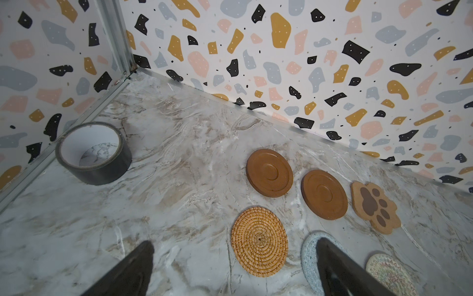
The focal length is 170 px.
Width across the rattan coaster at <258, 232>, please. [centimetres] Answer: 10.4 cm
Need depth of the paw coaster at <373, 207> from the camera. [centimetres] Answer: 39.4 cm
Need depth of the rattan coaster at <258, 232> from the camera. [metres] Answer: 0.306 m
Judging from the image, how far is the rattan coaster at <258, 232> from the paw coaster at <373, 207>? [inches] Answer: 11.8 in
